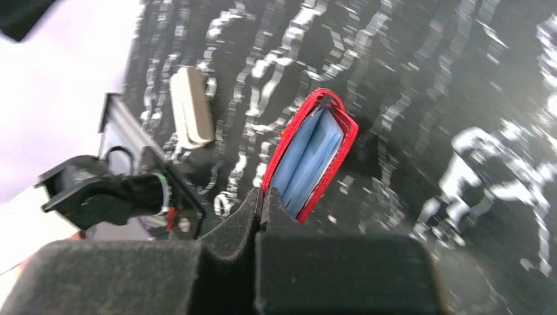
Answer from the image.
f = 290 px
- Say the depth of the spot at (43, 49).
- In camera coordinates, the spot at (43, 49) has a depth of 494 millimeters.
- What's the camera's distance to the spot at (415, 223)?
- The spot at (415, 223) has a depth from the camera of 209 millimeters.
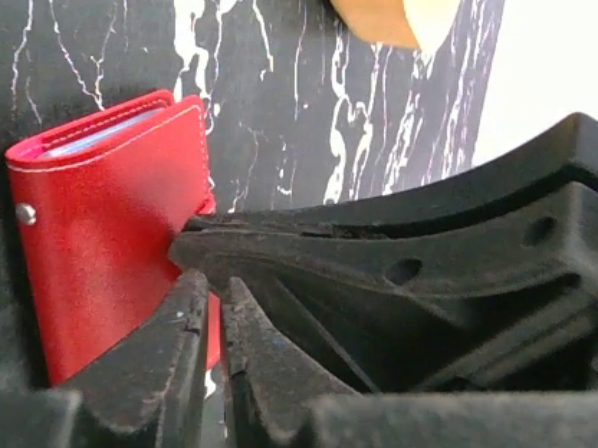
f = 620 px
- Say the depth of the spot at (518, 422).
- In camera coordinates, the spot at (518, 422) has a depth of 34 millimeters.
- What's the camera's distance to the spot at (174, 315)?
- The spot at (174, 315) has a depth from the camera of 110 millimeters.
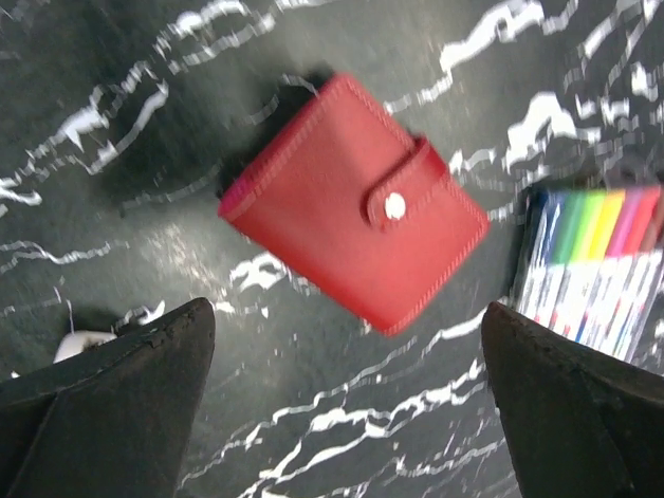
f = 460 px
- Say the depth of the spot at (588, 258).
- In camera coordinates, the spot at (588, 258) has a depth of 246 millimeters.
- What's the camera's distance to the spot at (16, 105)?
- The spot at (16, 105) has a depth from the camera of 161 millimeters.
